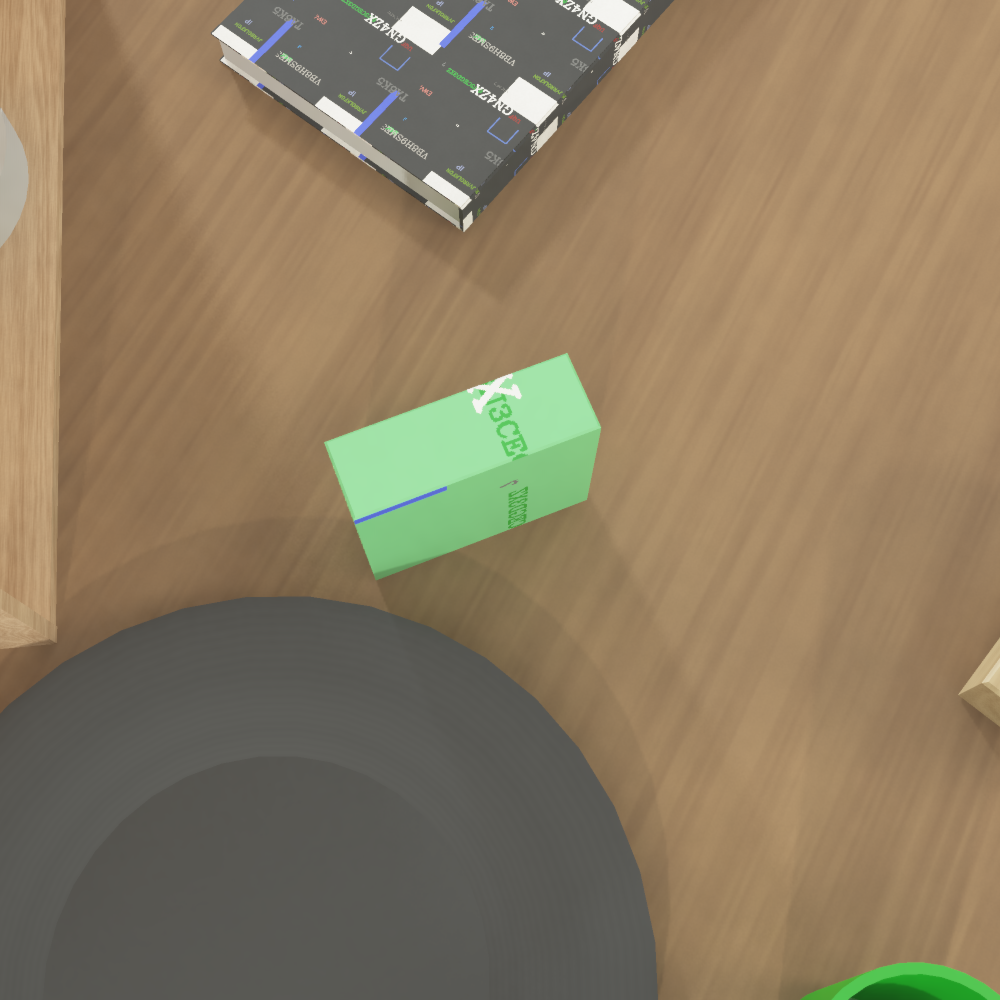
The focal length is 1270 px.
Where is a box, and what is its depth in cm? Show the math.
Pixel: (468, 465)
Edge pixels: (350, 511), (596, 418)
Size in pixels = sqrt((596 - 350)**2 + (511 - 418)**2) = 263 px
Real size ~ 8.4 cm
Distance from the camera = focal length * real size / size in pixels = 1270 * 8.4 / 263 = 40.6 cm
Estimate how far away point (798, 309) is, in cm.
50.0
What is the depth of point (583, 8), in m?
0.524
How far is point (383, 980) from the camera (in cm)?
41.8
